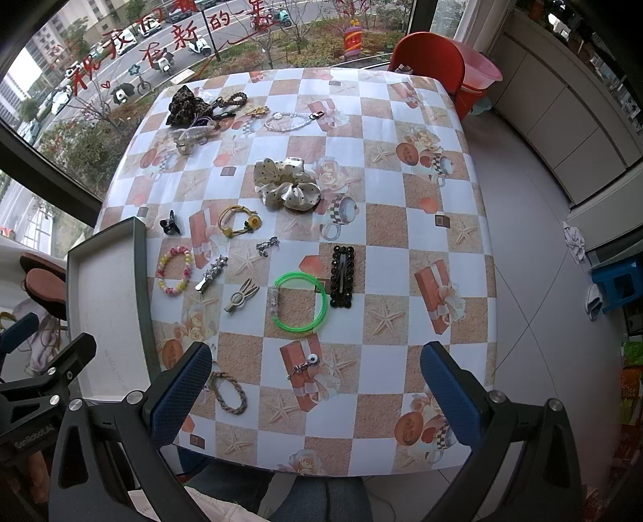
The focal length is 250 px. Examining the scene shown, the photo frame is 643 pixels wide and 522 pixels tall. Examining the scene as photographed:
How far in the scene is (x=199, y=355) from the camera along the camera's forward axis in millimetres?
98

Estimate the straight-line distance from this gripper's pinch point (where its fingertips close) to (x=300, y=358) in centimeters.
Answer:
18.9

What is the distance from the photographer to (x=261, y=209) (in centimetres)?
35.1

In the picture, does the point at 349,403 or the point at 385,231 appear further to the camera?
the point at 385,231

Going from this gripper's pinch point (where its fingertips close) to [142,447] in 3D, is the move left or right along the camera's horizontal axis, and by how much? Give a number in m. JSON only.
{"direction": "left", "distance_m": 0.050}

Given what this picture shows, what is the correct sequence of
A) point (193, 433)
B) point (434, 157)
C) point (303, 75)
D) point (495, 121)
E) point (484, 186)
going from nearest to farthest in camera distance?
point (193, 433)
point (434, 157)
point (303, 75)
point (484, 186)
point (495, 121)

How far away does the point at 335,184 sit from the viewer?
356 mm

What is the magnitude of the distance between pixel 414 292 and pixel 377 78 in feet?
1.576

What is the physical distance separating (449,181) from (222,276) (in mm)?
388

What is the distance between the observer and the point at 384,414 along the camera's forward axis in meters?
0.281

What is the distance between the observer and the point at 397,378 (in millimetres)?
293

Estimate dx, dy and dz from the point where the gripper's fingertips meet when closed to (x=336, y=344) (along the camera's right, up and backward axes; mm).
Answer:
(26, -53, -177)

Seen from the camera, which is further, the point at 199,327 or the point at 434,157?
the point at 434,157

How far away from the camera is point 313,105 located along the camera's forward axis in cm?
40.1

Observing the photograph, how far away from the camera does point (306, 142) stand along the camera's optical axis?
377 mm

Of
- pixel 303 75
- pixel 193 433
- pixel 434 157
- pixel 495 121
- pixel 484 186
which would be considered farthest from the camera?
pixel 495 121

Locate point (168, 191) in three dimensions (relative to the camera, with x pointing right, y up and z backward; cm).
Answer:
(-26.0, 14.7, -36.6)

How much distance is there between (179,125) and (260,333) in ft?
1.502

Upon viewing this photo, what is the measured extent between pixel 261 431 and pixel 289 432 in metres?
0.039

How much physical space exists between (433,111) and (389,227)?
308 mm

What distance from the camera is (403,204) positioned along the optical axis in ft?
1.134

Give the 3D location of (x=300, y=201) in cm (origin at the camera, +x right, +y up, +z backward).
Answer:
(-2.0, 10.0, -33.2)

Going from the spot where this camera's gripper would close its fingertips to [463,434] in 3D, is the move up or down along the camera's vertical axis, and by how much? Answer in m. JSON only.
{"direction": "down", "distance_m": 0.021}

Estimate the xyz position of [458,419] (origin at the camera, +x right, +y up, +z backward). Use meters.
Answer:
(0.053, -0.053, -0.068)

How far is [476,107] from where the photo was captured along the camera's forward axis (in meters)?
1.008

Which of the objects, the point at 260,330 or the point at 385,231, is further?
the point at 385,231

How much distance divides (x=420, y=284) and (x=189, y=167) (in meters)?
0.428
